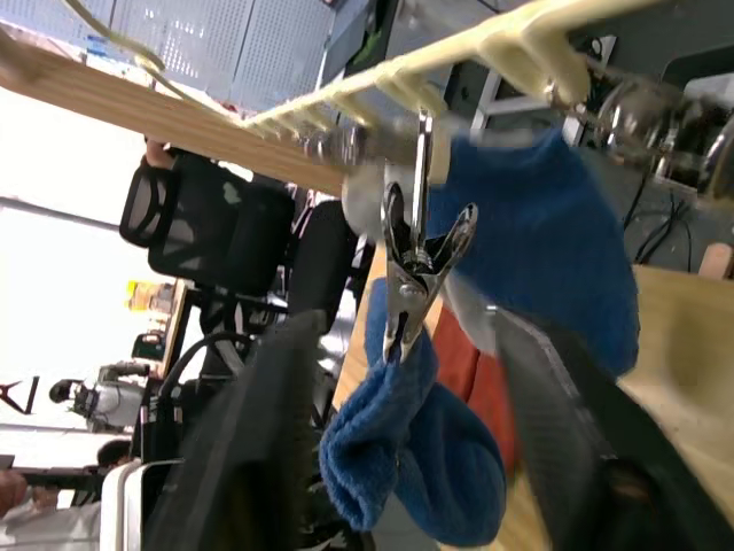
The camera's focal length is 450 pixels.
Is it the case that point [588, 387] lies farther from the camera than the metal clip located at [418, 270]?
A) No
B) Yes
A
